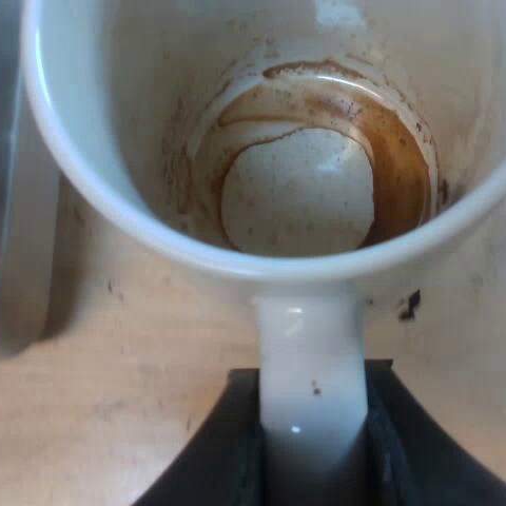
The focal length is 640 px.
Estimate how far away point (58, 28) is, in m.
0.10
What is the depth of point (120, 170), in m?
0.12
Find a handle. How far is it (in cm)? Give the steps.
Position in the image: (313, 382)
Edge pixels: (261, 402), (366, 397)
Apparent size = √((366 − 261)² + (402 − 397)²) = 105 px
Physical size ≈ 1.5 cm
Distance from the camera = focal length × physical size / apparent size = 640 × 1.5 / 105 = 9.1 cm
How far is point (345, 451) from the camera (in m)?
0.09
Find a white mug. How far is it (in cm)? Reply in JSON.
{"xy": [121, 73], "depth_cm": 12.5}
